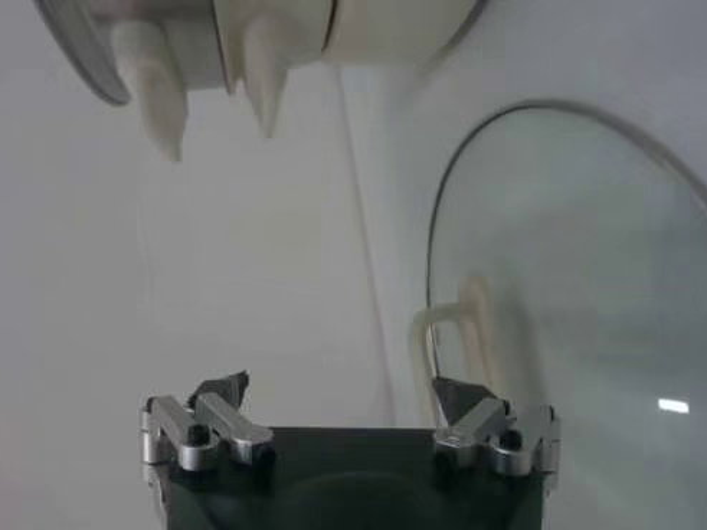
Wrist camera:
How far from the camera would you say point x=497, y=308 is? No need to be exact. -> 315 mm
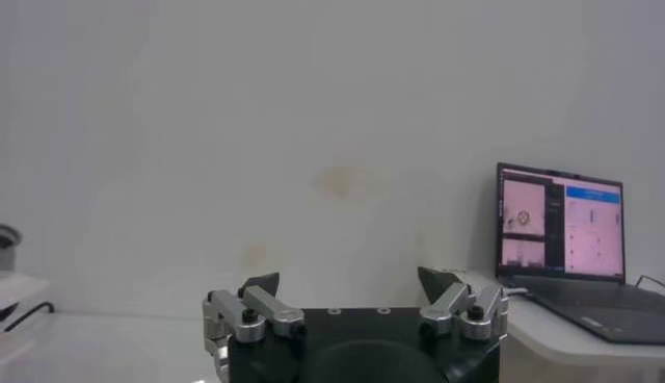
How far from the camera would you say point x=41, y=343 is? No need to be exact. -> 545 mm
